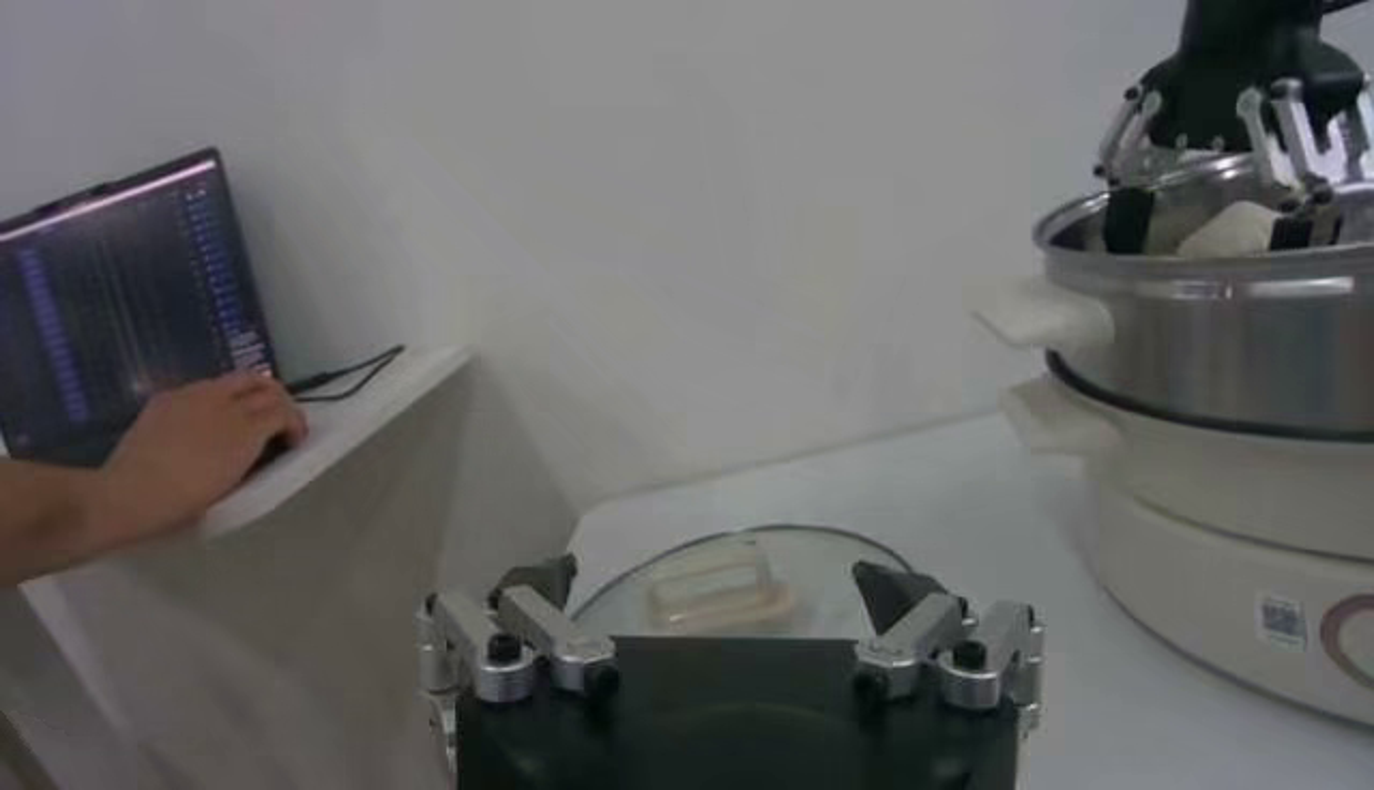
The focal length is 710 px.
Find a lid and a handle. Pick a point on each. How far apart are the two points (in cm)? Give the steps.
Lid: at (756, 582), depth: about 46.6 cm
Handle: at (1061, 428), depth: about 35.9 cm
Difference across the image: about 18.0 cm
Depth difference = 46.6 - 35.9 = 10.7 cm
Total distance = sqrt(difference across the image^2 + depth difference^2) = sqrt(18.0^2 + 10.7^2) = 20.9 cm
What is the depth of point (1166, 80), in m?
0.338
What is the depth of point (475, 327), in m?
0.728
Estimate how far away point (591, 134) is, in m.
0.651
